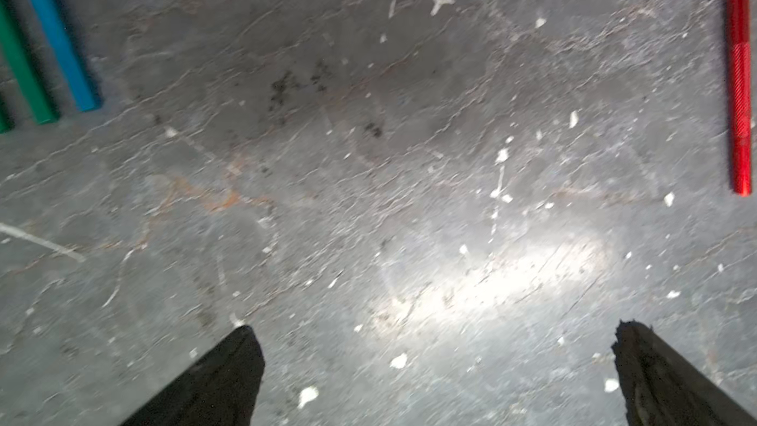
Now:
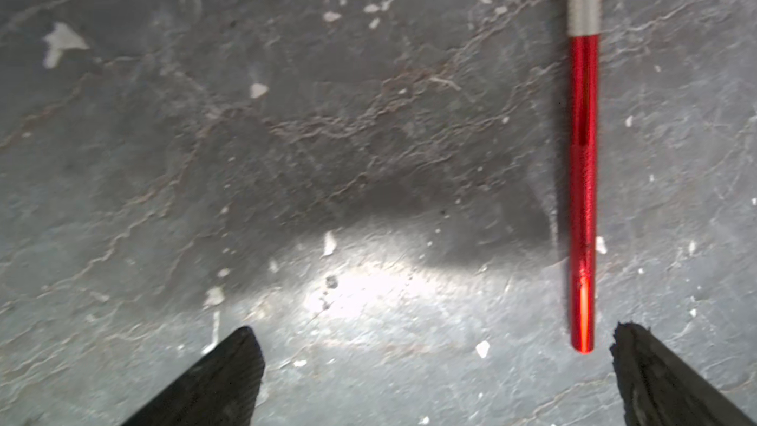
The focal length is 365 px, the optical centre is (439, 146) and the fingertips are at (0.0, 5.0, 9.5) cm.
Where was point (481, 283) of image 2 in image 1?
[668, 148]
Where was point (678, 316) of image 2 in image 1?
out of view
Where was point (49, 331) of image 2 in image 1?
[406, 178]
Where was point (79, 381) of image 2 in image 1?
[417, 213]
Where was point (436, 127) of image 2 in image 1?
[642, 41]
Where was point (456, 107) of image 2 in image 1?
[654, 28]
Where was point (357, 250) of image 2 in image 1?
[590, 124]
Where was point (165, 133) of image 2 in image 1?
[487, 50]
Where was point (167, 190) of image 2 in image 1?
[484, 85]
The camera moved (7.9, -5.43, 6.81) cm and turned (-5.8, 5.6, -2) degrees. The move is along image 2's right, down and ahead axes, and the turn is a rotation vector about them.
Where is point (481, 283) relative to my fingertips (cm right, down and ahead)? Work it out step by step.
Match in image 1: (668, 148)
Lens distortion: small
Without the rotation = (668, 148) rotated by (5.8, -5.6, 2) degrees = (622, 119)
Shift in y = 119 - 283 = -164 px
Pixels from centre = 119 - 146 = -27 px
Depth = (focal length * move down - pixels from centre * move ahead) / shift = (365 * (-5.43) - (-27) * 6.81) / (-164) = (-1981.95 - (-183.87)) / (-164) = -1798.08 / (-164) = 11.0 cm
Right of the camera: about 1.3 cm
Down from the camera: about 3.8 cm
From the fingertips = (right, down, depth) - fingertips = (1.3, 3.8, 11.0) - (0.0, 5.0, 9.5) = (1.3, -1.2, 1.5) cm
Between the fingers? no
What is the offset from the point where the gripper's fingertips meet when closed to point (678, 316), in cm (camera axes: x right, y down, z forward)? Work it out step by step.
Match in image 1: out of view, so can't triangulate
Estimated depth: about 12.7 cm
Right of the camera: about 8.3 cm
Down from the camera: about 5.5 cm
From the fingertips = (right, down, depth) - fingertips = (8.3, 5.5, 12.7) - (0.0, 5.0, 9.5) = (8.3, 0.5, 3.2) cm
Between the fingers? no
